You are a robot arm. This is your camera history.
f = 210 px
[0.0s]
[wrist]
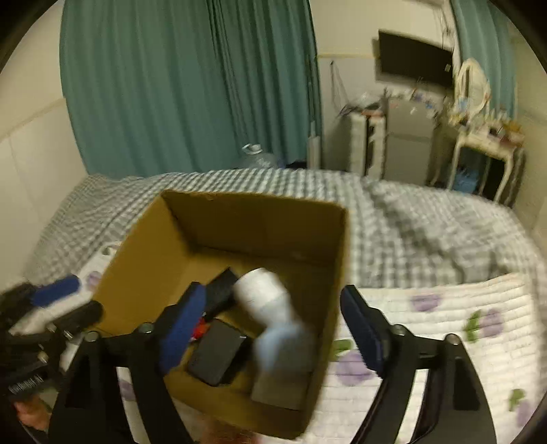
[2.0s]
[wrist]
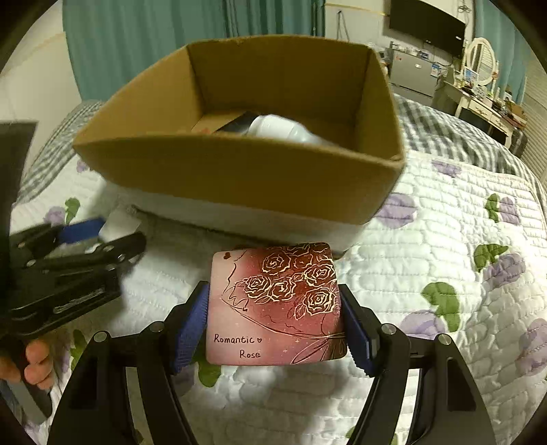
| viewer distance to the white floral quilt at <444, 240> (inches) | 5.7 |
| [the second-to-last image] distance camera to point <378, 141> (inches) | 53.2 |
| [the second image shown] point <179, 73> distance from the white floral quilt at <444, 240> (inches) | 13.1 |
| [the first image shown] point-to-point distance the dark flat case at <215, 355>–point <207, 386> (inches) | 1.9 |
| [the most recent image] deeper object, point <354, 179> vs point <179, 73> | point <179, 73> |
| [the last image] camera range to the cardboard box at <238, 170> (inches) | 3.5 |
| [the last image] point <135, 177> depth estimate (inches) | 4.5 |
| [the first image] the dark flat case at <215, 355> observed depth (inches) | 6.8 |
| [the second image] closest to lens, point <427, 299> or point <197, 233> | point <427, 299> |
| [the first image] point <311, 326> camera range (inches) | 8.2 |
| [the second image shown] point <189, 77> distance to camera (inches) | 8.0 |
